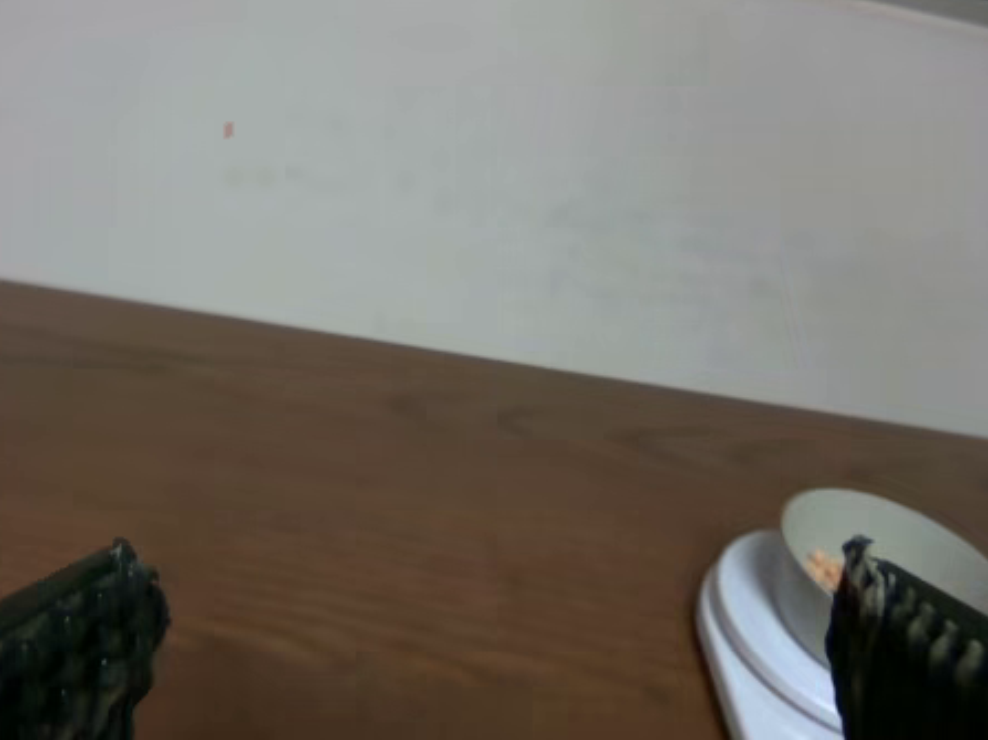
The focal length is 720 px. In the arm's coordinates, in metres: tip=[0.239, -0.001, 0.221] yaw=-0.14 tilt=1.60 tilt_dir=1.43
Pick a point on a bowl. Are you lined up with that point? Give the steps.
Bowl: pixel (829, 515)
Spot straight below the gripper: below the image
Offset right in the image ≈ 0.224 m
Offset up in the image ≈ 0.267 m
Image right, in the arm's axes = (cos(yaw), sin(yaw)) = (cos(-0.14), sin(-0.14)) = (0.990, -0.140)
Image up, in the arm's axes = (-sin(yaw), cos(yaw)) = (0.140, 0.990)
Move = offset right * image right + offset up * image up = 0.224 * (0.990, -0.140) + 0.267 * (0.140, 0.990) = (0.259, 0.233) m
Goal = tip + move = (0.239, -0.001) + (0.259, 0.233) = (0.498, 0.232) m
Distance to move = sqrt(0.259^2 + 0.233^2) = 0.348 m
Lined up (within 0.02 m)? 0.348 >= 0.02, so no
